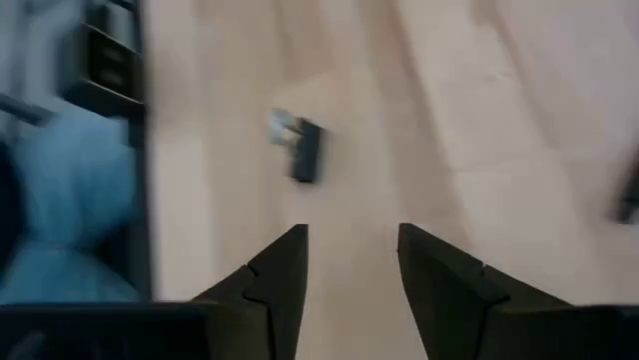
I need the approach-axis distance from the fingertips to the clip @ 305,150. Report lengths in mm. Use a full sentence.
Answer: The gripper's remaining advance to be level with the clip @ 305,150 is 77 mm.
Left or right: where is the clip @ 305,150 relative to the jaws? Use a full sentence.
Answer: The clip @ 305,150 lies to the gripper's left.
